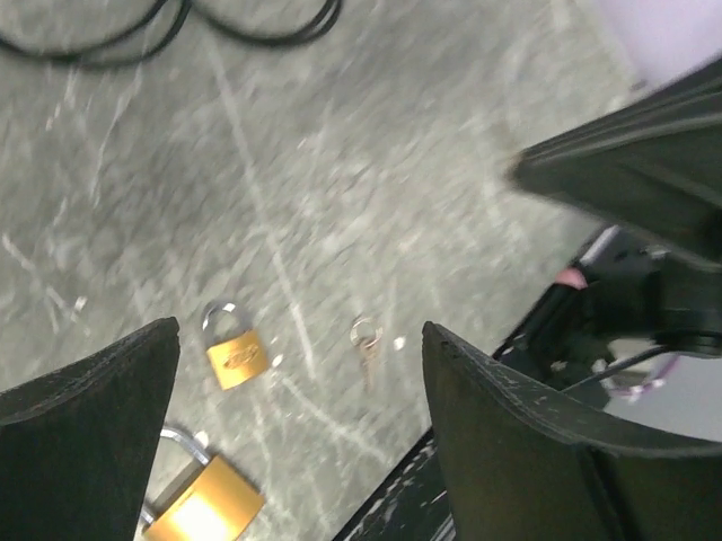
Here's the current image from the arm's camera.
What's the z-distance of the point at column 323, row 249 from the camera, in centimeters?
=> 38.8 cm.
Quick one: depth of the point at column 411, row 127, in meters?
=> 0.438 m.
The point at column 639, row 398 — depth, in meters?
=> 0.530 m.
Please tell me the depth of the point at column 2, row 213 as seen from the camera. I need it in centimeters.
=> 29.0 cm.
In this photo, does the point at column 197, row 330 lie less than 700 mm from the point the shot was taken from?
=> Yes.
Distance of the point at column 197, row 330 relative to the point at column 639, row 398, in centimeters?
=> 45.7 cm.
